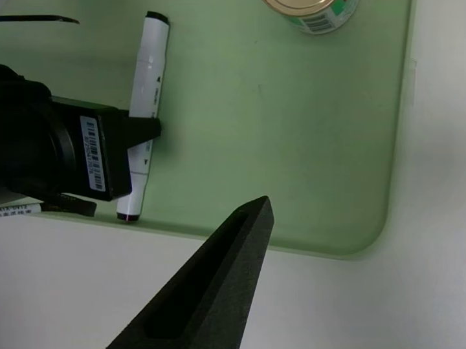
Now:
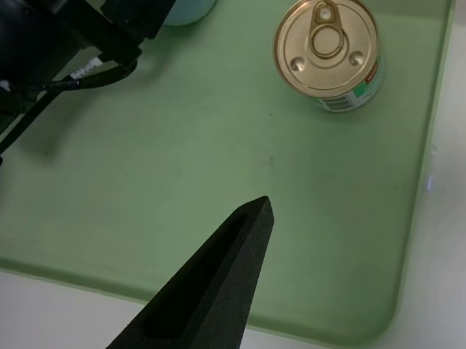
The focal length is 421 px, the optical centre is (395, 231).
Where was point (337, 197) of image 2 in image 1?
[324, 119]
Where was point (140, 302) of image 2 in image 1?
[148, 233]
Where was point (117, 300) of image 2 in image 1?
[126, 234]
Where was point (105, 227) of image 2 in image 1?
hidden
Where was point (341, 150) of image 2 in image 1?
[324, 72]
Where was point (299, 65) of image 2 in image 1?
out of view
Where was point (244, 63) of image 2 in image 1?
out of view
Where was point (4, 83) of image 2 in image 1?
moved
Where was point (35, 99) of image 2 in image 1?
moved
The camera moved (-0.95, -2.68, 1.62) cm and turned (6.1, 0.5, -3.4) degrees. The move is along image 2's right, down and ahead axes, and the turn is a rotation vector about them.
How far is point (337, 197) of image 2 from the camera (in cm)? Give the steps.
In image 1: (324, 119)
Lens distortion: small
Without the rotation = (324, 119) rotated by (-6.1, -0.5, 3.4) degrees = (327, 162)
Shift in y = 162 - 197 = -35 px
Pixels from centre = 162 - 231 = -69 px
Depth = (focal length · move down - pixels from centre · move ahead) / shift = (421 · (-2.68) - (-69) · 1.62) / (-35) = (-1128.28 - (-111.78)) / (-35) = -1016.5 / (-35) = 29.0 cm
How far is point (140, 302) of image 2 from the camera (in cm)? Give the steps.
In image 1: (148, 233)
Lens distortion: small
Without the rotation = (148, 233) rotated by (-6.1, -0.5, 3.4) degrees = (141, 263)
Shift in y = 263 - 302 = -39 px
Pixels from centre = 263 - 231 = 32 px
Depth = (focal length · move down - pixels from centre · move ahead) / shift = (421 · (-2.68) - 32 · 1.62) / (-39) = (-1128.28 - 51.84) / (-39) = -1180.12 / (-39) = 30.3 cm
